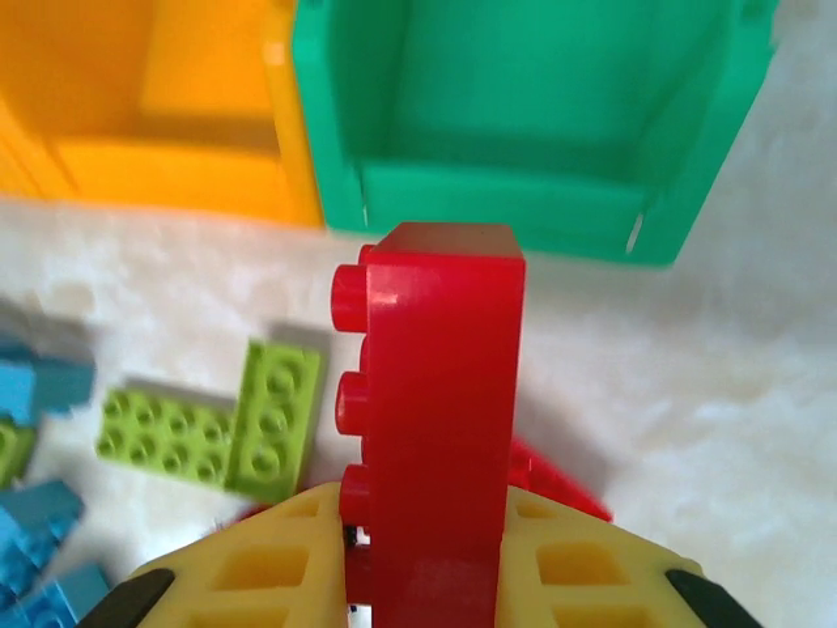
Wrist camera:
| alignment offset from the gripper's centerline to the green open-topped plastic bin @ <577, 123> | right 6 cm, then up 5 cm |
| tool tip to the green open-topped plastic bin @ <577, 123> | 17 cm |
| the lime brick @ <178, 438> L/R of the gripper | left |
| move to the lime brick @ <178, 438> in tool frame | left 10 cm, then down 7 cm, then forward 10 cm |
